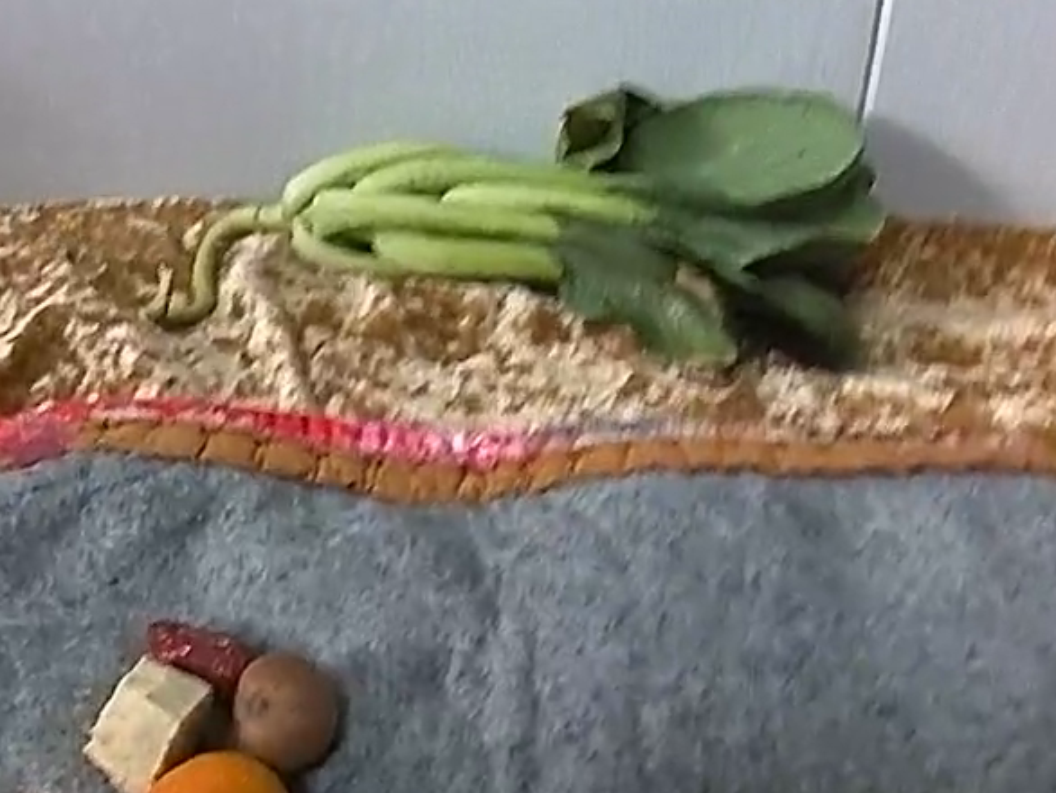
From the image, the width of the small round brown fruit located at column 291, row 710 is estimated at 24 mm.
The distance from the camera to the orange is 225 mm.
